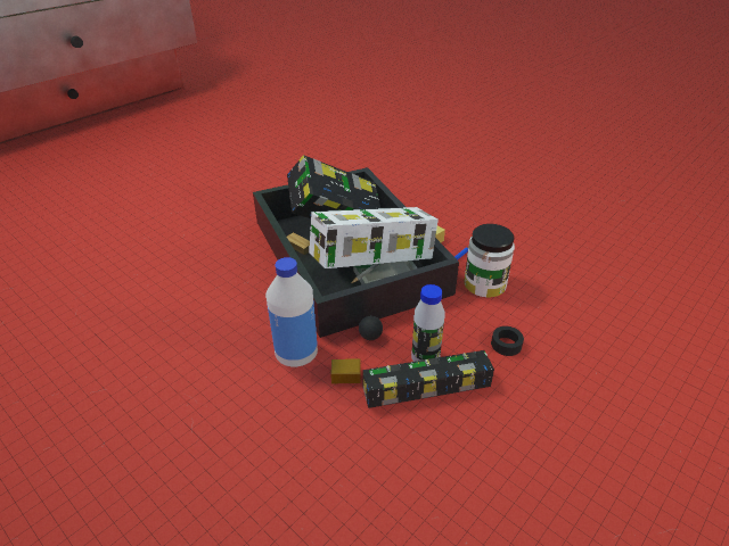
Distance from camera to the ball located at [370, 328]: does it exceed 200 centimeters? no
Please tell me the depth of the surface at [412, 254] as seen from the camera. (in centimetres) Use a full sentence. From where the picture was taken, the surface at [412, 254] is about 95.0 centimeters away.
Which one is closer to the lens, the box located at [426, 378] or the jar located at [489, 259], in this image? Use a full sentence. The nearer to the camera, of the box located at [426, 378] and the jar located at [489, 259], is the box.
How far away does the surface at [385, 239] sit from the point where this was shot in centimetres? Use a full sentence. The surface at [385, 239] has a depth from the camera of 91.3 centimeters.
